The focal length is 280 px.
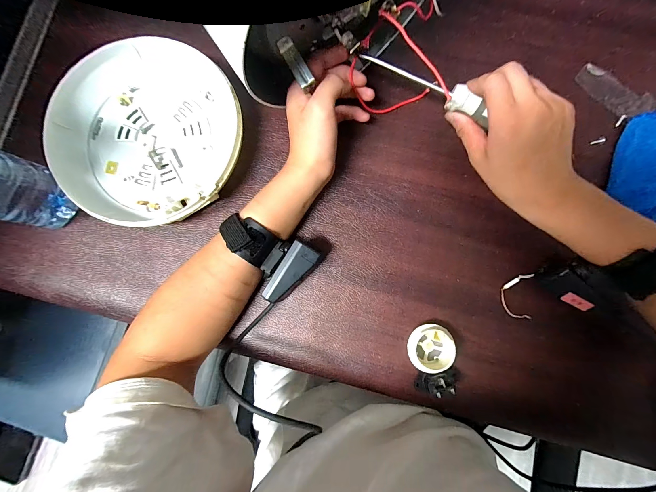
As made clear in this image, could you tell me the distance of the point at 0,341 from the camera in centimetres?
46.8

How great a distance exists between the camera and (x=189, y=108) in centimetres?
32.7

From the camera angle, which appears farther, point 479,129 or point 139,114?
point 139,114

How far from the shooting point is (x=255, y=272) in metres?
0.279

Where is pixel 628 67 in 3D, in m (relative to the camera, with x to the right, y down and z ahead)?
(0.359, -0.213, 0.333)

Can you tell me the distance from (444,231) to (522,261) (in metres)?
0.087

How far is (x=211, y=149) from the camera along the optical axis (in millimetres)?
320

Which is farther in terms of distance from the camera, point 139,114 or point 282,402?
point 282,402

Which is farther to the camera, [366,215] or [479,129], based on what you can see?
[366,215]

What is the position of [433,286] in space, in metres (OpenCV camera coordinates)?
(0.116, 0.044, 0.308)

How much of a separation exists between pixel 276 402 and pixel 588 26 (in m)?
0.641

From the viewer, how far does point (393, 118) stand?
329 millimetres

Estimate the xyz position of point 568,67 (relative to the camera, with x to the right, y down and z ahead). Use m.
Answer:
(0.285, -0.212, 0.331)

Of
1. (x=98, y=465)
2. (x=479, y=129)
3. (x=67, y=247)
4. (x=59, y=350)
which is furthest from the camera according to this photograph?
(x=59, y=350)

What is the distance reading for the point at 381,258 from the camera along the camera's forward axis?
313 mm

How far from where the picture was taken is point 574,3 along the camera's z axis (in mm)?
340

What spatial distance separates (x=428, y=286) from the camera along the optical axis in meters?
0.308

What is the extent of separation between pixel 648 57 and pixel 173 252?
0.608 meters

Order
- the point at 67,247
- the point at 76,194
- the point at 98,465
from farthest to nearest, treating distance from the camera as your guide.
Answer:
1. the point at 67,247
2. the point at 76,194
3. the point at 98,465

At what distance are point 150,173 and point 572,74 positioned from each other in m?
0.507

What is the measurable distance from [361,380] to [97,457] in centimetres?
22.3

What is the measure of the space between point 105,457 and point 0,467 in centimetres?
74.3

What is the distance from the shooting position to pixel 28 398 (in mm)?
598
